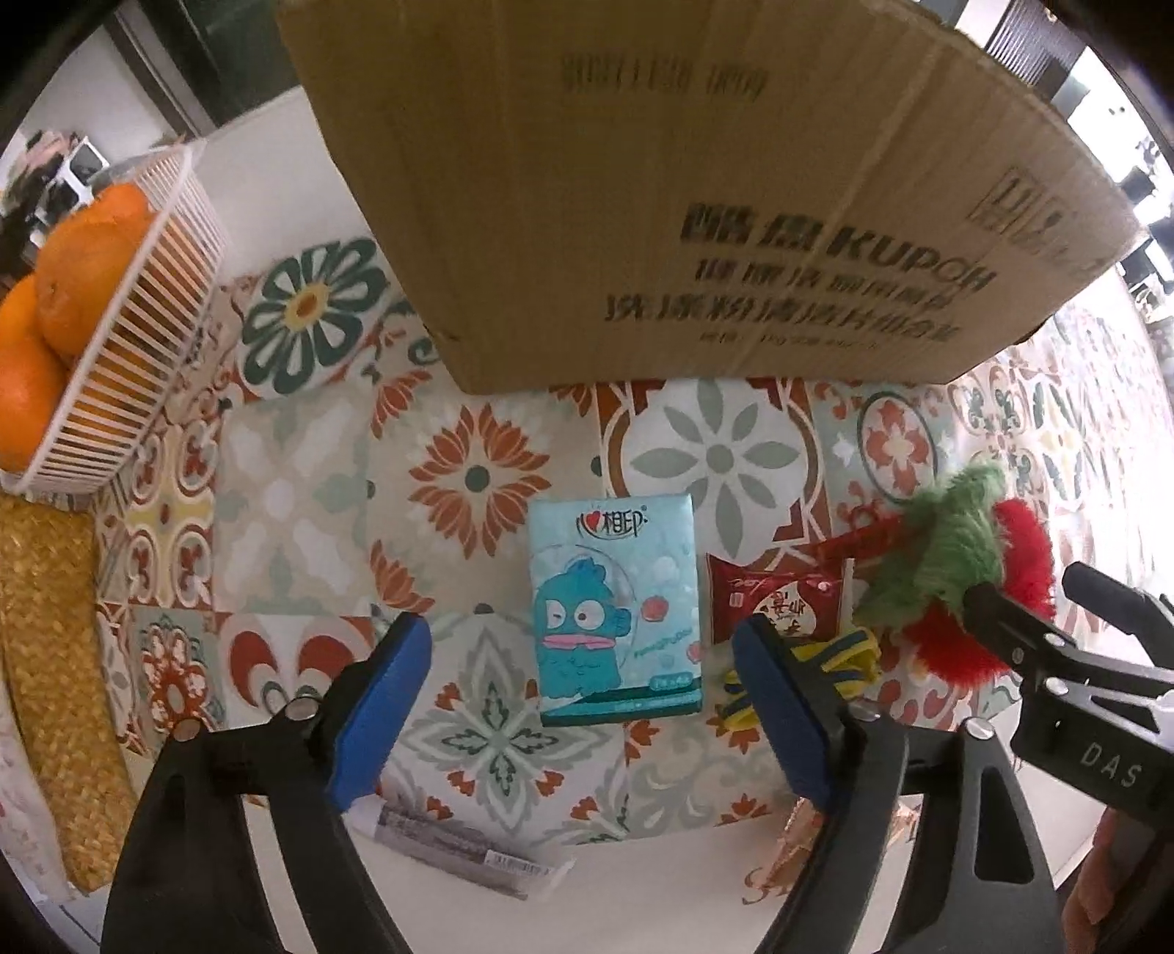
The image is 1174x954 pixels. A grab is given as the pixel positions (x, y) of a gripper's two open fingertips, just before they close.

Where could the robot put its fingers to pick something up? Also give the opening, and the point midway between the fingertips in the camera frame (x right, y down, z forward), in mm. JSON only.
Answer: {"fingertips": [[506, 613], [714, 600]], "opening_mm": 73, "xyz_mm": [10, 38, 153]}

